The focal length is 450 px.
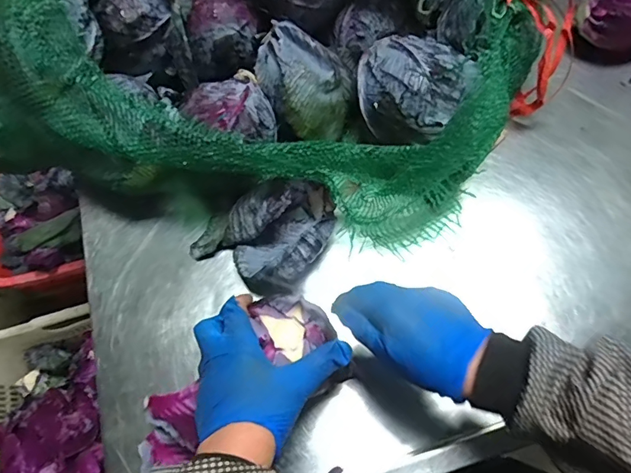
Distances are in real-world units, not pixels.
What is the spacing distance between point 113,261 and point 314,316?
0.898 feet

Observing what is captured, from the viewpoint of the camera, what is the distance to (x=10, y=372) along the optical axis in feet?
3.473

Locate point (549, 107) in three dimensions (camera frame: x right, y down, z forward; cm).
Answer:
(30.8, -16.9, 59.5)

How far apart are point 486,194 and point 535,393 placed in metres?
0.320

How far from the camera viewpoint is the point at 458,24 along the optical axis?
0.550 meters

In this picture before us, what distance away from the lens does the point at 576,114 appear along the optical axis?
59.2 cm

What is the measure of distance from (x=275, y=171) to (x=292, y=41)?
6.56 inches

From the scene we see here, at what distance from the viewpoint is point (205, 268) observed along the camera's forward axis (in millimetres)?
531

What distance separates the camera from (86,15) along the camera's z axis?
510 mm

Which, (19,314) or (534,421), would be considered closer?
(534,421)

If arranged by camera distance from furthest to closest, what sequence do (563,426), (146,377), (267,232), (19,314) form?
1. (19,314)
2. (267,232)
3. (146,377)
4. (563,426)

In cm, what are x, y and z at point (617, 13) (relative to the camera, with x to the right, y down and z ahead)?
(37.5, -27.7, 56.4)

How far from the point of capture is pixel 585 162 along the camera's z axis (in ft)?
1.863

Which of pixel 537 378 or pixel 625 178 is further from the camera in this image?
pixel 625 178

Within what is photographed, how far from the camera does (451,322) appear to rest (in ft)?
1.172

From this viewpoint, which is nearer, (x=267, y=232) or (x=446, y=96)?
(x=446, y=96)

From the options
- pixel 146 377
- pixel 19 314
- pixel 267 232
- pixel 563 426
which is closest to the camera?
pixel 563 426

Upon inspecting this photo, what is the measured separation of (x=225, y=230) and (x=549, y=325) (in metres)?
0.382

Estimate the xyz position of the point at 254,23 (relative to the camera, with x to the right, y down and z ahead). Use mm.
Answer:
(-77, -270, 573)

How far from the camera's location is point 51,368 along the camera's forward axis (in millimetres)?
1066

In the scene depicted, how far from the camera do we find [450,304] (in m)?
0.372

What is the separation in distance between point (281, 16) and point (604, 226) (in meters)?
0.463

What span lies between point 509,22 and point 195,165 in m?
0.376
